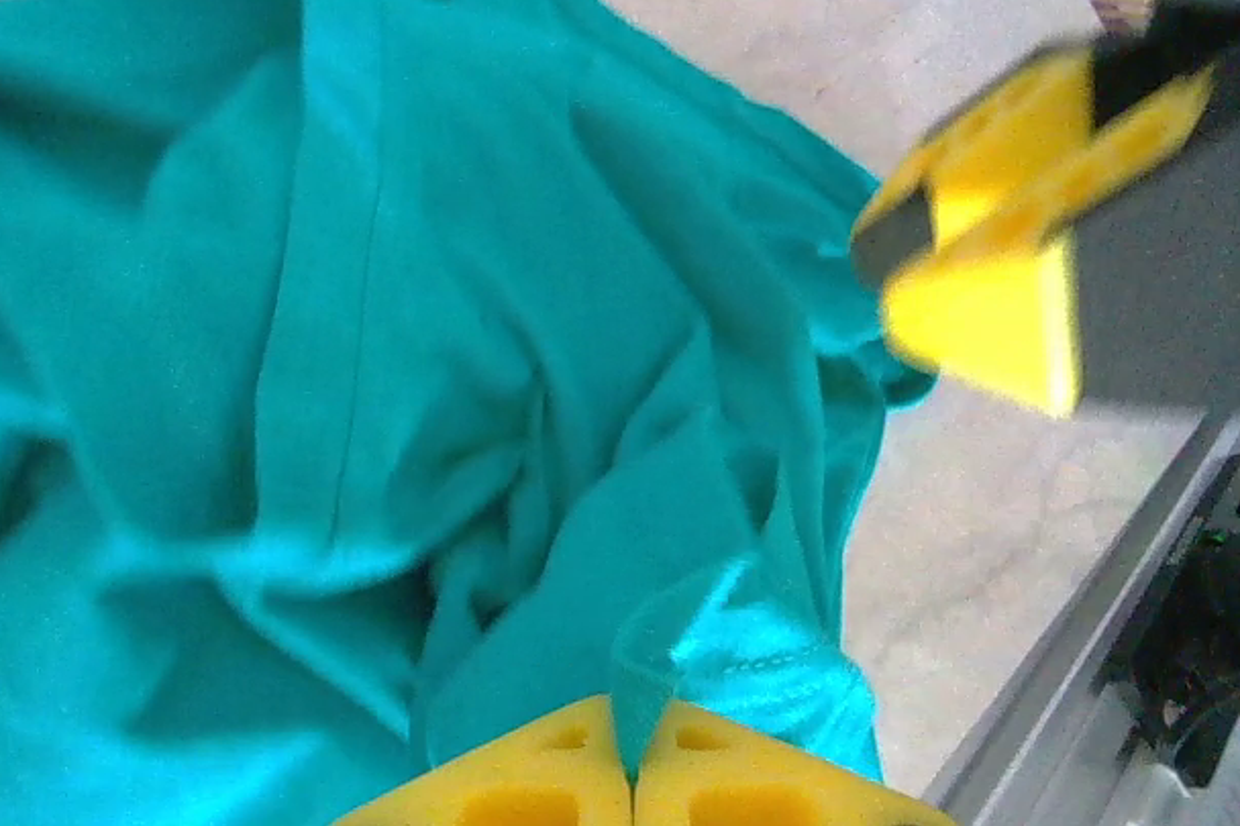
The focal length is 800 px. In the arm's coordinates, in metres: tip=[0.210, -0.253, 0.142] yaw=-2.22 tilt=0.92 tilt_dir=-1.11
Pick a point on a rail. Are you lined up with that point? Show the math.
Rail: pixel (1088, 706)
Where the gripper would land if it went straight down: (444, 738)
Offset right in the picture: about 0.291 m
Offset up in the picture: about 0.007 m
Picture right, in the arm's axes = (cos(yaw), sin(yaw)) = (cos(-2.22), sin(-2.22)) = (-0.605, -0.797)
Picture up, in the arm's axes = (-sin(yaw), cos(yaw)) = (0.797, -0.605)
Move = offset right * picture right + offset up * picture up = 0.291 * (-0.605, -0.797) + 0.007 * (0.797, -0.605) = (-0.170, -0.236) m
New position = tip + move = (0.210, -0.253) + (-0.170, -0.236) = (0.040, -0.489) m
Distance to move = sqrt((-0.170)^2 + (-0.236)^2) = 0.291 m
Lined up (within 0.02 m)? 0.291 >= 0.02, so no
